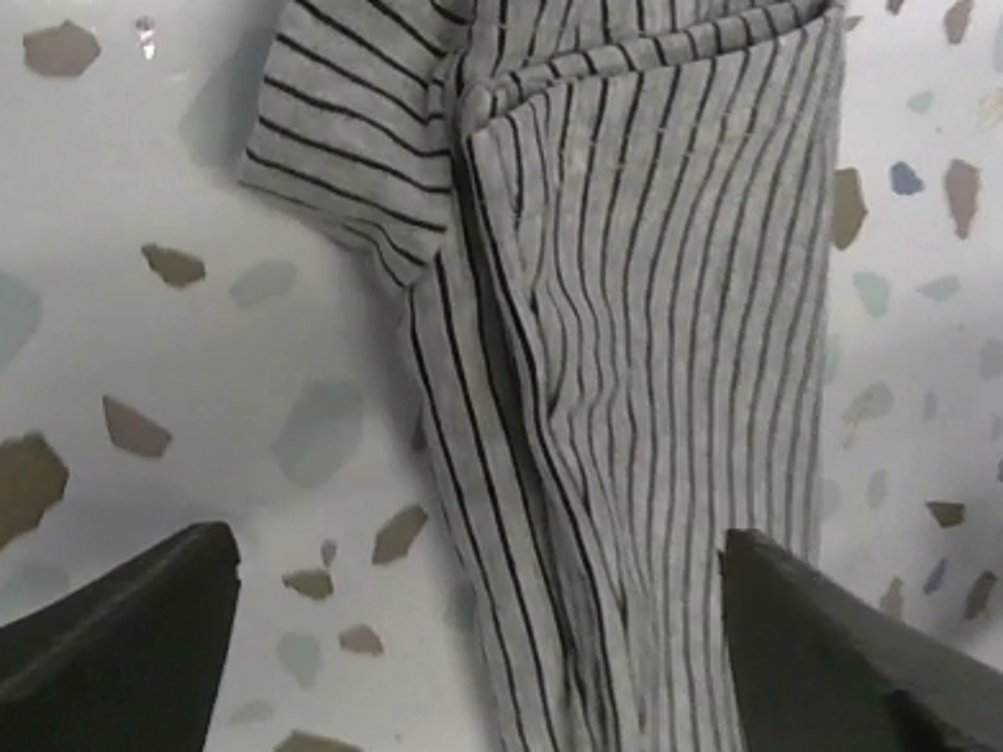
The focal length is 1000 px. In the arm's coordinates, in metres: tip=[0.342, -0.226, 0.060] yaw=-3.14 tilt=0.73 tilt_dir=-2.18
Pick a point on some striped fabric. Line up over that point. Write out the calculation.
Striped fabric: at (570, 142)
Going straight down, the gripper lands at: (372, 455)
Gap right in the picture ≈ 0.033 m
Gap up in the picture ≈ 0.057 m
Picture right, in the arm's axes = (cos(yaw), sin(yaw)) = (cos(-3.14), sin(-3.14)) = (-1.000, -0.002)
Picture up, in the arm's axes = (-sin(yaw), cos(yaw)) = (0.002, -1.000)
Move = gap right · picture right + gap up · picture up = 0.033 · (-1.000, -0.002) + 0.057 · (0.002, -1.000) = (-0.033, -0.057) m
New position = tip + move = (0.342, -0.226) + (-0.033, -0.057) = (0.309, -0.283) m
Distance to move = √((-0.033)² + (-0.057)²) = 0.066 m
Lined up before moving (within 0.02 m)? 0.066 ≥ 0.02, so no
